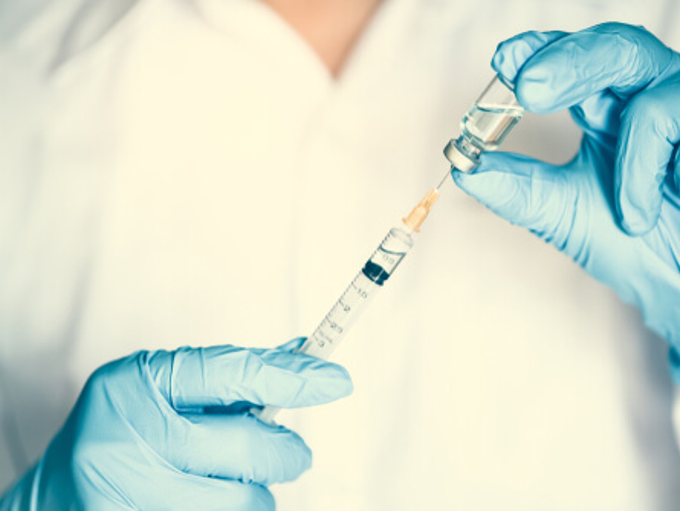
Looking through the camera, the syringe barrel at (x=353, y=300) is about 34 cm away.
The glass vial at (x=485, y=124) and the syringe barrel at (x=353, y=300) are 6 cm apart.
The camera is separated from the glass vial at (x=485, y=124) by 33 cm.
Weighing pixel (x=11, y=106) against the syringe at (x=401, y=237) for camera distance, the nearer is the syringe at (x=401, y=237).
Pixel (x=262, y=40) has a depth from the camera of 40 cm.
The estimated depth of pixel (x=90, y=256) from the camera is 39 cm.
